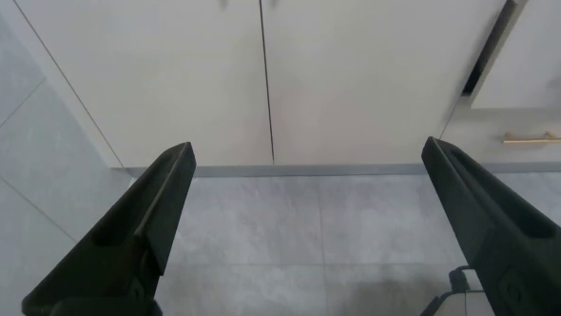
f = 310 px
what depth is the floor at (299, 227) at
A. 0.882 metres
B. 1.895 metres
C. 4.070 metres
A.
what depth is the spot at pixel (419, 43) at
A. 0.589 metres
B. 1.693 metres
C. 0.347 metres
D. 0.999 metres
A.
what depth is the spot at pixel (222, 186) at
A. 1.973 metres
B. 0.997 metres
B.
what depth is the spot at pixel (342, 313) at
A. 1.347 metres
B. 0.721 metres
B.
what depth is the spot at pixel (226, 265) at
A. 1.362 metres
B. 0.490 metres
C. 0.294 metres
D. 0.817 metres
D.
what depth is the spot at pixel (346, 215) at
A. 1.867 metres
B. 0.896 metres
B.
